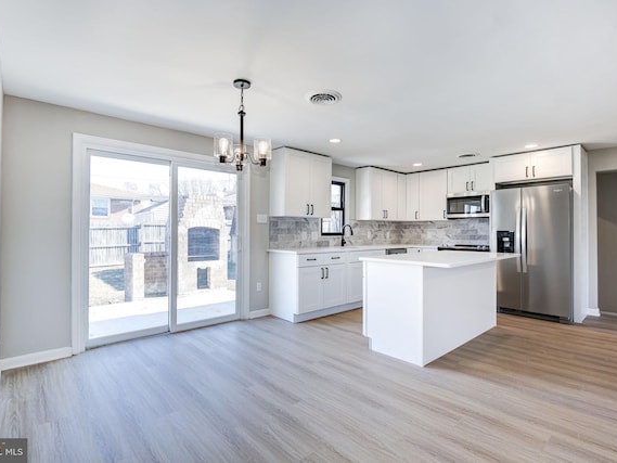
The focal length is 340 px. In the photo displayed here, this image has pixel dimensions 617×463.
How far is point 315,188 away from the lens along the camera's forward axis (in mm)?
5016

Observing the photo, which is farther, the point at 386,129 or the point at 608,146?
the point at 608,146

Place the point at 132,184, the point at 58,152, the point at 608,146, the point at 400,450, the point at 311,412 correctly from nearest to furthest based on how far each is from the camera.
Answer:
the point at 400,450
the point at 311,412
the point at 58,152
the point at 132,184
the point at 608,146

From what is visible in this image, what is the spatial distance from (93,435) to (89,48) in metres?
2.41

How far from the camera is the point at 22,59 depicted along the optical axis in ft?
7.55

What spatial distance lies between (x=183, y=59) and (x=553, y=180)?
4934mm

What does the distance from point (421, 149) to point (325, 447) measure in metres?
4.06

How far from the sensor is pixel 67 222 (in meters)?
3.15

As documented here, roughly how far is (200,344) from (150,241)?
1.28 metres

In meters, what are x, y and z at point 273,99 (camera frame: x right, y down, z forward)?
(-0.31, -1.18, 3.00)

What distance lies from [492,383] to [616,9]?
8.30 ft

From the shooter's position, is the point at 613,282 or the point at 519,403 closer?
the point at 519,403

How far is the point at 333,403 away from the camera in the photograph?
2.36 m

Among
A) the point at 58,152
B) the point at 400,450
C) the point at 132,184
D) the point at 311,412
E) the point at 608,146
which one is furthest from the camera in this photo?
the point at 608,146

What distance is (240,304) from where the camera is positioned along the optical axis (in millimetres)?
4542

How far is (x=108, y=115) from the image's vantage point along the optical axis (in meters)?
3.40

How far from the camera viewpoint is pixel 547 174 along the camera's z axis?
4.77 metres

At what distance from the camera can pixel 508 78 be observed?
2.61m

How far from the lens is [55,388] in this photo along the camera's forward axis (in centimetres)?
250

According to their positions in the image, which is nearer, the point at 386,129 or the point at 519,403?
the point at 519,403

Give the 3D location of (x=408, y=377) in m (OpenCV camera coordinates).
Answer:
(0.81, 1.20, 2.79)

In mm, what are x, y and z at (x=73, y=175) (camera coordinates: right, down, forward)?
(-2260, -541, 3182)

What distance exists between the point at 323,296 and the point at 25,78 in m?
3.84
